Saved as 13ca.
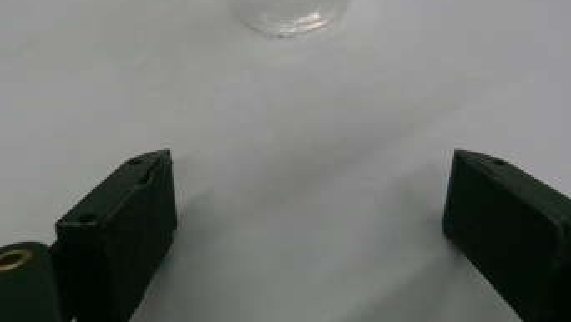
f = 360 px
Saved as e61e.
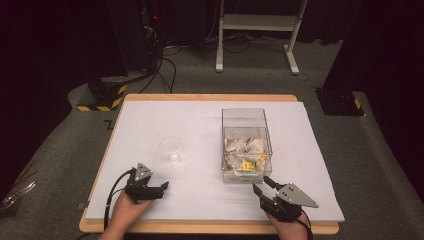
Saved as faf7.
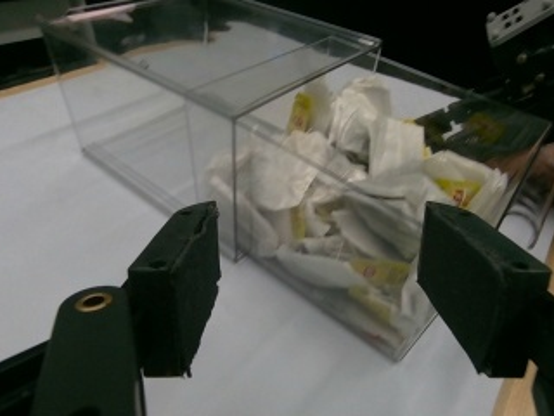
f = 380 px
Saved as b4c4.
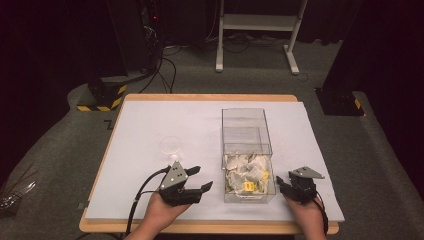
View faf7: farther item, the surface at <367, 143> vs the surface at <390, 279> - The surface at <367, 143>.
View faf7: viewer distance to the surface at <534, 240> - 30.1 cm.
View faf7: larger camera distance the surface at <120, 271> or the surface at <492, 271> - The surface at <120, 271>.
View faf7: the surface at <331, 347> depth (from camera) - 21.6 cm.
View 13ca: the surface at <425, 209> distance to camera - 10.9 cm.
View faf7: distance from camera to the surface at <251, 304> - 23.4 cm.
